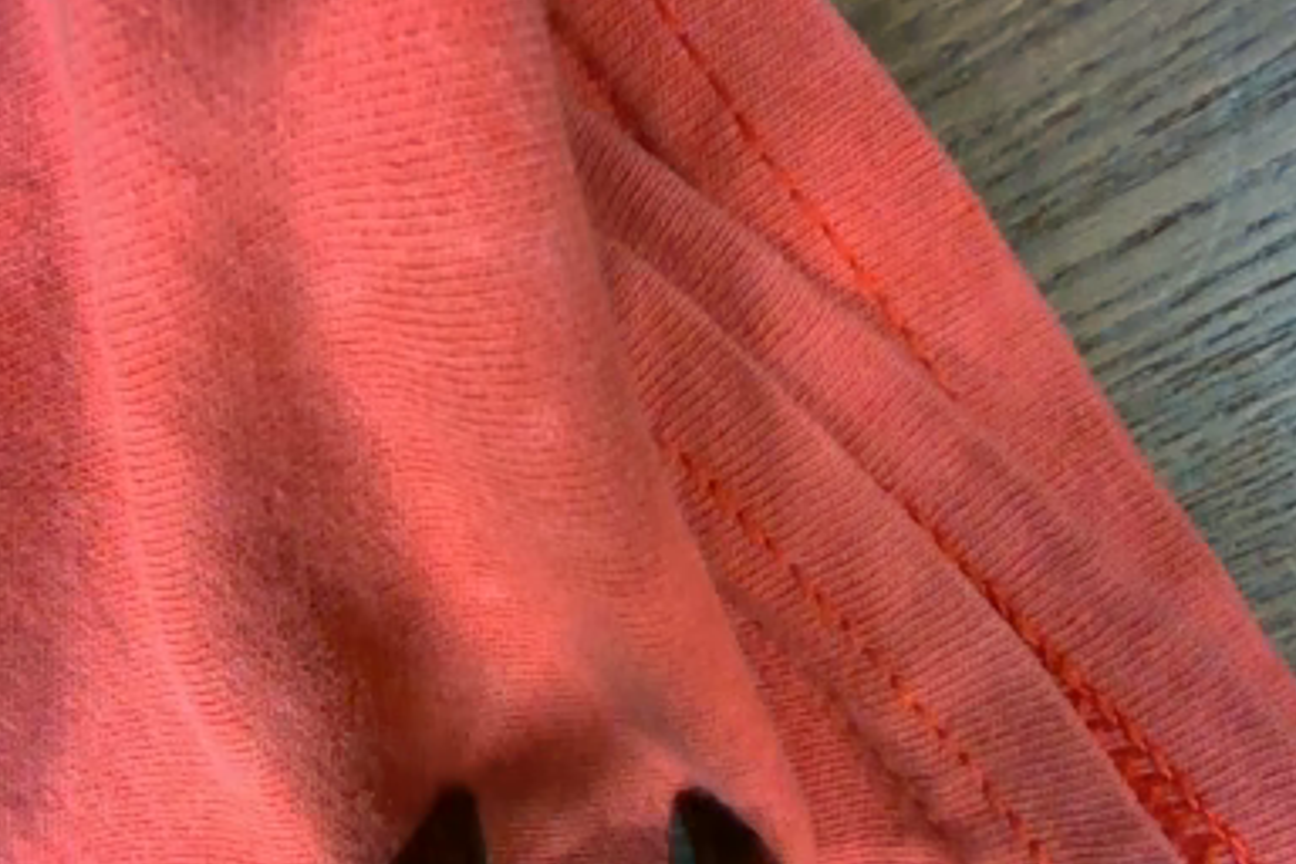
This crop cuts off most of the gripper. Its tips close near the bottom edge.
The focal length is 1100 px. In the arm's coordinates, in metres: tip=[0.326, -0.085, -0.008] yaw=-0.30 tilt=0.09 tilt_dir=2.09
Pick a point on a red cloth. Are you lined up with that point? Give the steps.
Red cloth: pixel (312, 376)
Spot straight below the gripper: (602, 847)
Offset right in the image ≈ -0.022 m
Offset up in the image ≈ 0.043 m
Image right, in the arm's axes = (cos(yaw), sin(yaw)) = (cos(-0.30), sin(-0.30)) = (0.955, -0.296)
Image up, in the arm's axes = (-sin(yaw), cos(yaw)) = (0.296, 0.955)
Move = offset right × image right + offset up × image up = -0.022 × (0.955, -0.296) + 0.043 × (0.296, 0.955) = (-0.008, 0.048) m
Target = tip + move = (0.326, -0.085) + (-0.008, 0.048) = (0.318, -0.037) m
Distance to move = √((-0.008)² + 0.048²) = 0.049 m
Lined up (within 0.02 m)? 0.049 ≥ 0.02, so no
